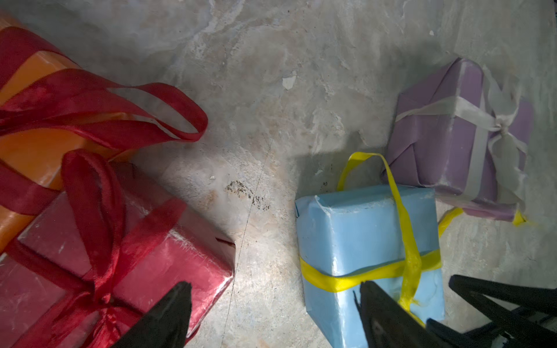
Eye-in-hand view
Prompt: How far back from the lens is the red box at 97,210 in metres? Digits only.
Response: 0.128

Prompt: is point 160,111 behind the orange box at 99,105 depth-wise
Response: Yes

Prompt: Does the silvery white bow at 502,127 lie beyond 0.5 metres of the camera?
Response: No

Prompt: What's the z-distance of point 99,329 from the camera in metres? Digits only.
Response: 0.131

Prompt: If you stretched a string from the red box at 97,210 straight to the orange box at 99,105, how long would it be in metres? Digits only.
Response: 0.066

Prompt: Give the depth of point 450,307 relative to the camera. (in metres) Digits only.
Response: 0.310

Prompt: ok so point 199,240 and point 498,90, which one is further away from the camera in this shot
Response: point 498,90

